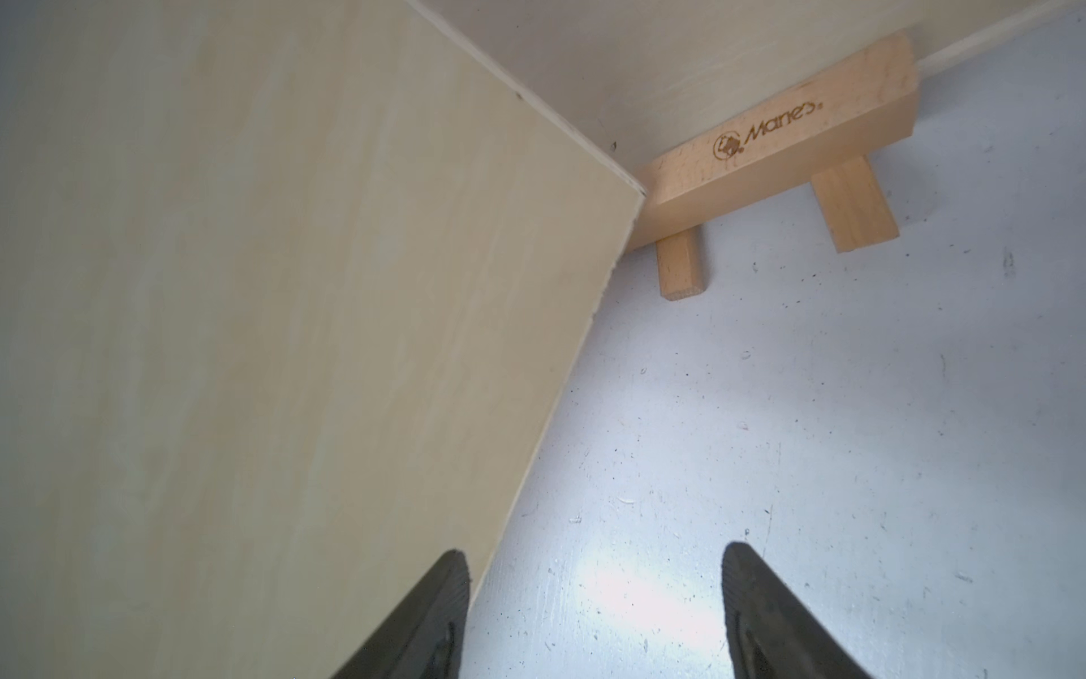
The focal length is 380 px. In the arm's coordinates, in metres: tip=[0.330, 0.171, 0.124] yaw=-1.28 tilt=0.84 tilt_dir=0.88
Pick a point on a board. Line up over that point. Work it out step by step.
Board: at (314, 234)
Going straight down, the gripper lands at: (693, 501)
Gap right in the picture ≈ -0.072 m
Gap up in the picture ≈ 0.087 m
Picture right, in the arm's axes = (cos(yaw), sin(yaw)) = (cos(-1.28), sin(-1.28)) = (0.287, -0.958)
Picture up, in the arm's axes = (-sin(yaw), cos(yaw)) = (0.958, 0.287)
Move = gap right * picture right + gap up * picture up = -0.072 * (0.287, -0.958) + 0.087 * (0.958, 0.287) = (0.063, 0.094) m
Goal = tip + move = (0.330, 0.171) + (0.063, 0.094) = (0.393, 0.265) m
Distance to move = sqrt(0.063^2 + 0.094^2) = 0.113 m
Lined up before moving (within 0.02 m)? 0.113 >= 0.02, so no
